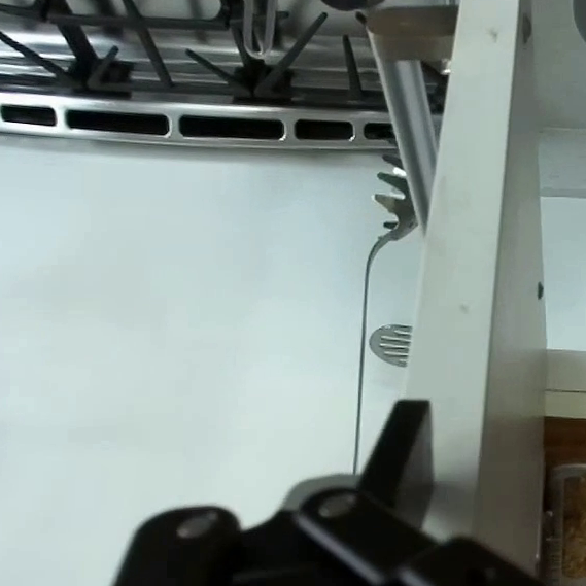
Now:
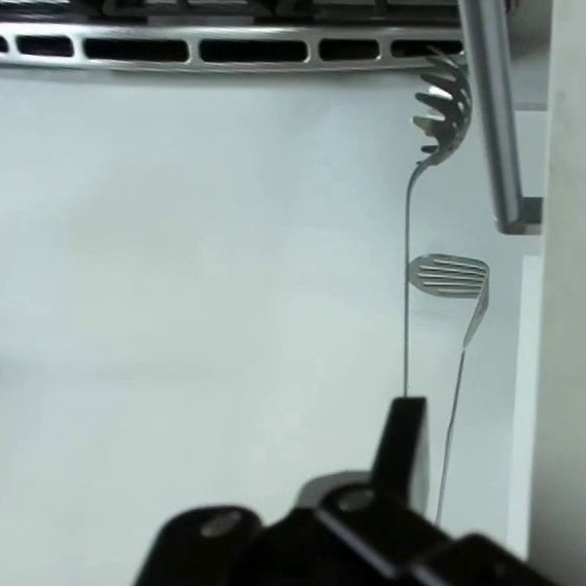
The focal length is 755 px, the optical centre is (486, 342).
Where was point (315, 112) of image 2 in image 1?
[289, 187]
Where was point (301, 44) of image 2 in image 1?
[278, 123]
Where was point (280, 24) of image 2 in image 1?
[258, 104]
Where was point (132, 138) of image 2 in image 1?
[107, 205]
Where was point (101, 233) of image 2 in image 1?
[69, 295]
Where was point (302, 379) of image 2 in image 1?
[260, 445]
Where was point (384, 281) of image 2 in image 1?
[341, 350]
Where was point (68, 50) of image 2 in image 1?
[51, 120]
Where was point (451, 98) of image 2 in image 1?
[413, 179]
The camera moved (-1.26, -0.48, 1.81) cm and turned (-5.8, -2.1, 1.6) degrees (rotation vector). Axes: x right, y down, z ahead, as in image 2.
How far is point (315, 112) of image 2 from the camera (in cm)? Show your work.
Same point in image 1: (289, 187)
Lens distortion: small
Without the rotation = (289, 187) rotated by (5.8, 2.1, -1.6) degrees = (308, 113)
Disparity in x = 308 - 315 = -7 px, too small to triangulate
Depth by eye: about 93.1 cm
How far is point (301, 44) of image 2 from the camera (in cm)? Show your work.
Same point in image 1: (278, 123)
Lens distortion: small
Without the rotation = (278, 123) rotated by (5.8, 2.1, -1.6) degrees = (294, 46)
Disparity in x = 294 - 301 = -7 px, too small to triangulate
Depth by eye: about 91.3 cm
